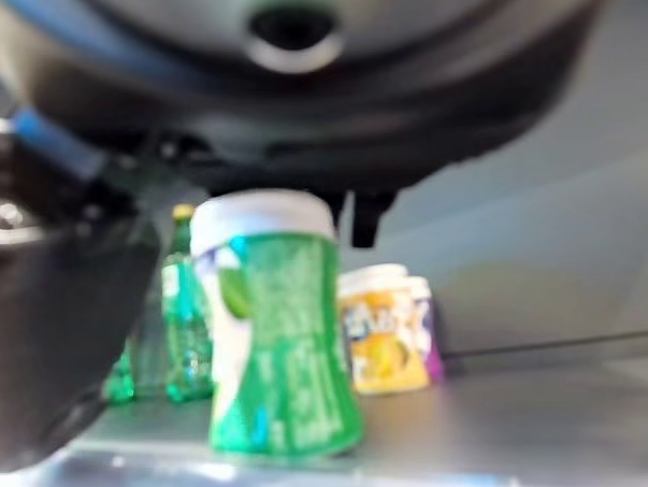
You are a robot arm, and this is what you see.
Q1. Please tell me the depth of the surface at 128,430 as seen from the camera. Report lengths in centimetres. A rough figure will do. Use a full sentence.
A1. As far as I can tell, the surface at 128,430 is 22 cm from the camera.

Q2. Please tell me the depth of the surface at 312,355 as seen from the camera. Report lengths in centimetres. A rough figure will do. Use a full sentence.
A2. As far as I can tell, the surface at 312,355 is 9 cm from the camera.

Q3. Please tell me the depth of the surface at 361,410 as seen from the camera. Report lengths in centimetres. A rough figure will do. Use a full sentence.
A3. As far as I can tell, the surface at 361,410 is 16 cm from the camera.

